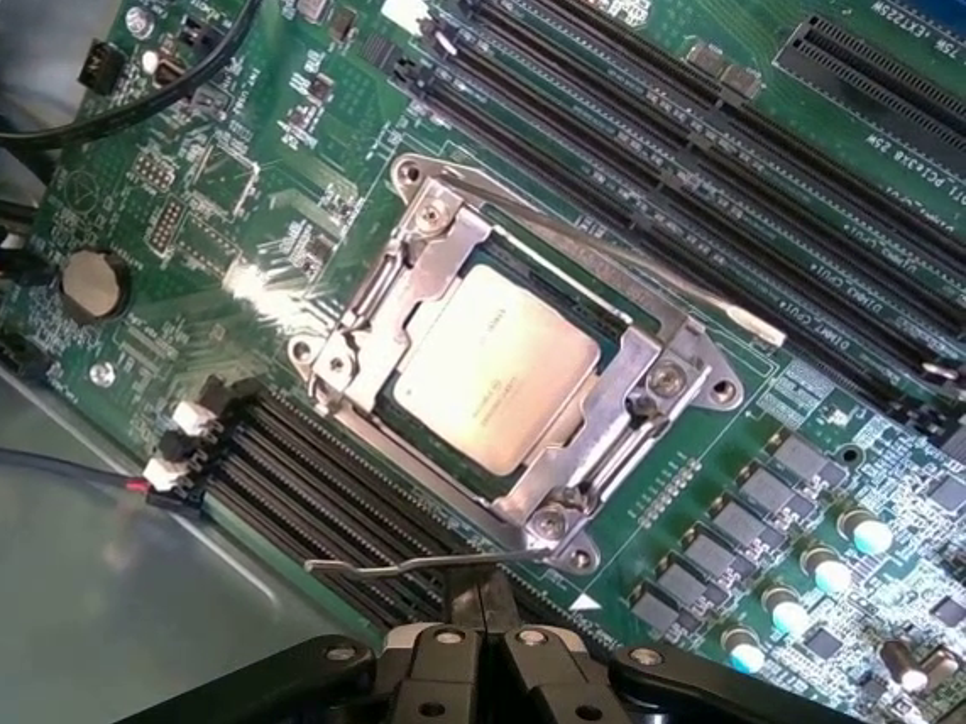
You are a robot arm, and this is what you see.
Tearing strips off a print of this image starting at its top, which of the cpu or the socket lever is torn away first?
The cpu.
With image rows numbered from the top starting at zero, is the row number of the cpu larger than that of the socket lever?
No.
